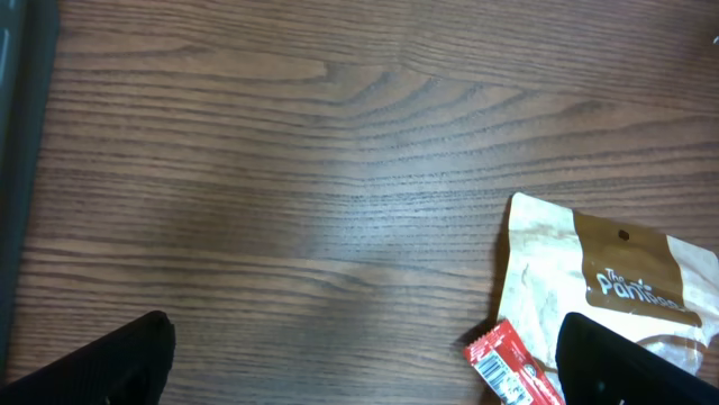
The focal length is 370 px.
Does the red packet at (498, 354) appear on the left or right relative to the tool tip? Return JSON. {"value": "right"}
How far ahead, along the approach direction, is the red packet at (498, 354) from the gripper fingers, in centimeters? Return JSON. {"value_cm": 8}
